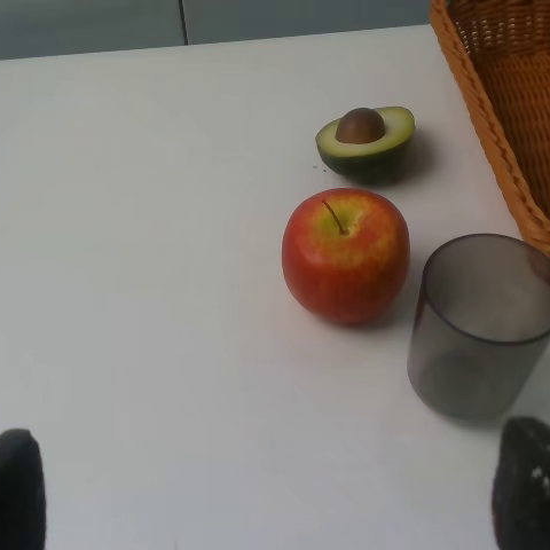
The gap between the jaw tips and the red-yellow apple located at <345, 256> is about 0.284 meters.
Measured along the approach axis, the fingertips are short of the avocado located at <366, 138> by 0.394 meters.
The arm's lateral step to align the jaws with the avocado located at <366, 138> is 0.085 meters to the right.
